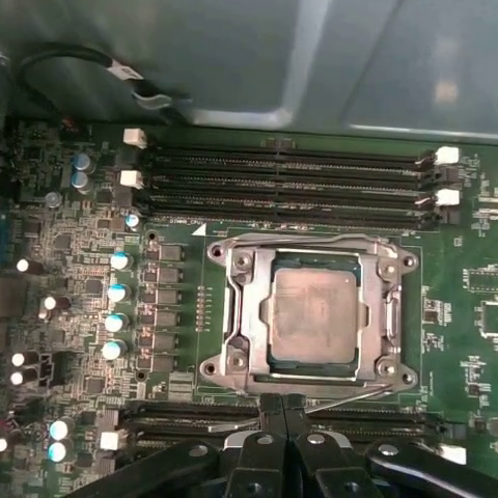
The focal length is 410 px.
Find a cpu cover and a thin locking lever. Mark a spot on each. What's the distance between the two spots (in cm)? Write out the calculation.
Cpu cover: pixel (388, 311), depth ≈ 19.3 cm
Thin locking lever: pixel (335, 404), depth ≈ 19.2 cm
Offset in the image plane ≈ 5.0 cm
Depth offset = 19.3 - 19.2 = 0.1 cm
Straight-line distance = √(offset in the image plane² + depth offset²) = √(5.0² + 0.1²) = 5.0 cm
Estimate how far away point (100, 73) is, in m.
0.17
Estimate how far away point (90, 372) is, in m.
0.19
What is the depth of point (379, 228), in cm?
20.4
